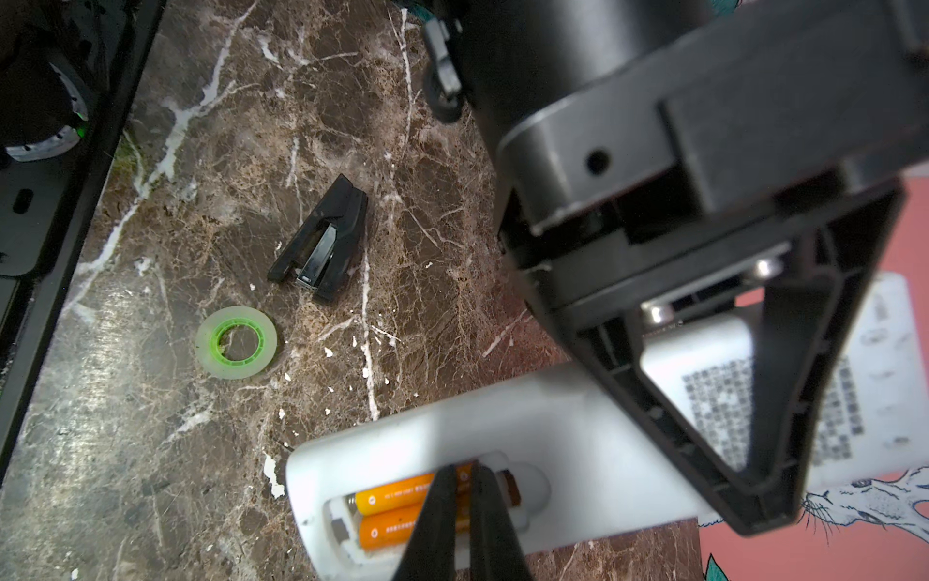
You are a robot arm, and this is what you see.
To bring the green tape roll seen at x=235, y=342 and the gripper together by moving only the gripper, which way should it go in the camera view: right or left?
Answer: Left
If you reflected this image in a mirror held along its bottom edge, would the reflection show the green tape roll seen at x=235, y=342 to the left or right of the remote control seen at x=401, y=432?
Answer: Left
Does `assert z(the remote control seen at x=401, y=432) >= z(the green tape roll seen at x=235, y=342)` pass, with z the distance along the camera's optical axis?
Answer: No
